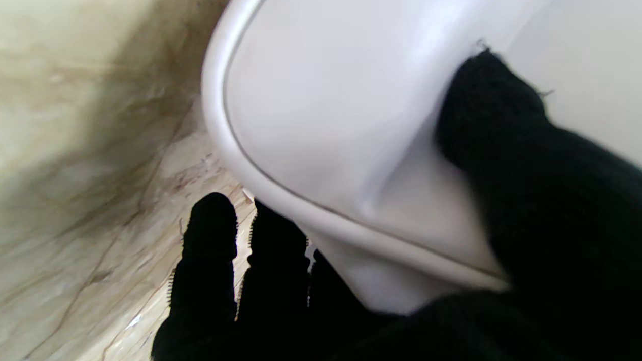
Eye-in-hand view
- From where this photo was taken, how far away is point (291, 213)? In m, please. A rough figure will do. Digits only.
= 0.06
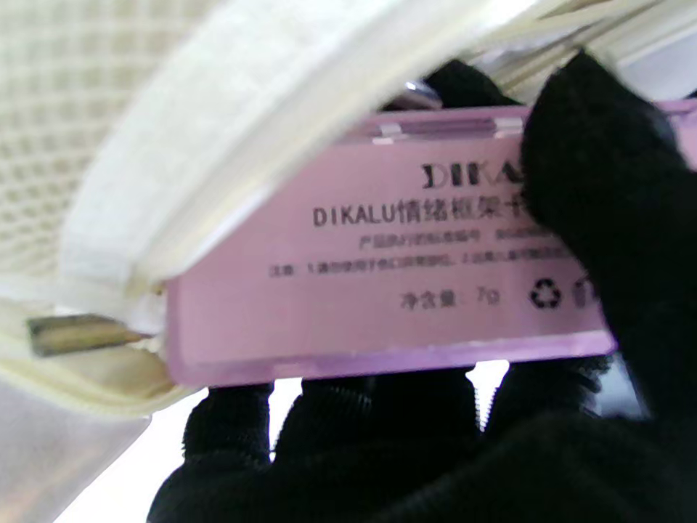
- From where this photo was taken, how far away is the palette at pixel (381, 290)? In m, please. A rough figure will do. Digits only.
= 0.08
